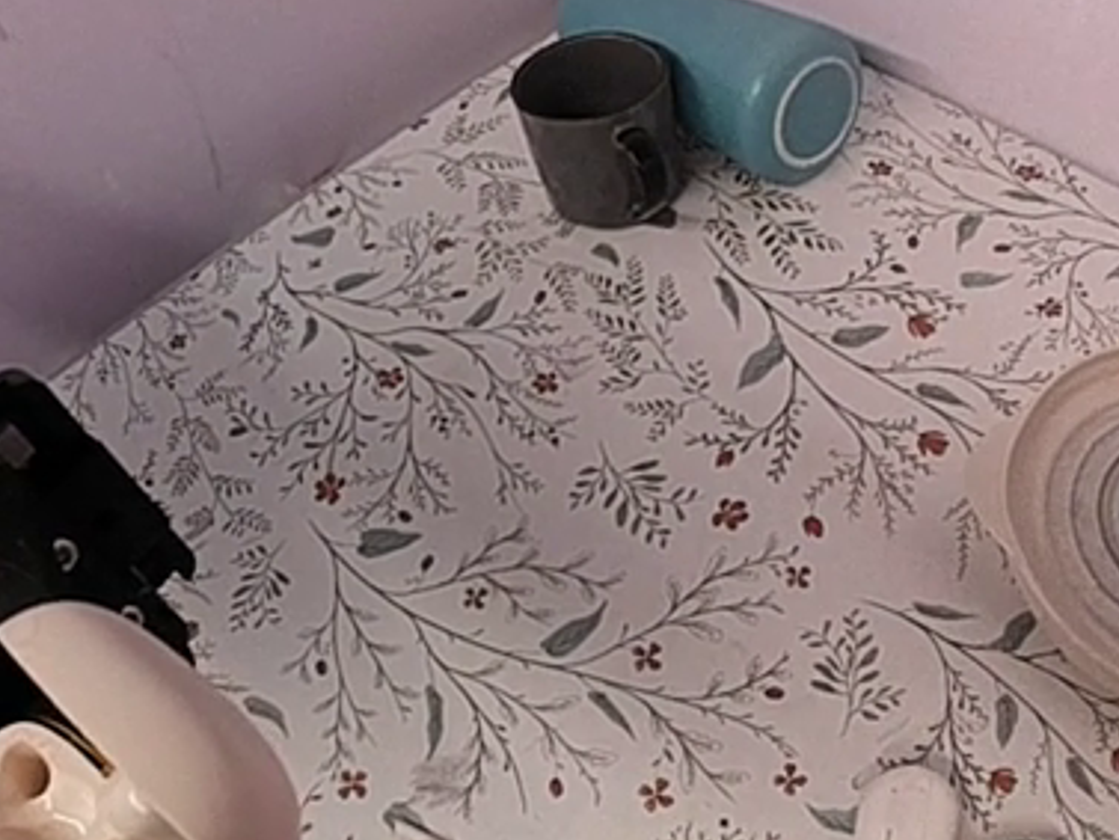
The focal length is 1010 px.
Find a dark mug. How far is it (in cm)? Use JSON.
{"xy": [598, 170], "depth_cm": 54.3}
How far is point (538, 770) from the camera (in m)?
0.406
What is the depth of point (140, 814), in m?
0.106
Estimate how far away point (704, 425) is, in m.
0.483
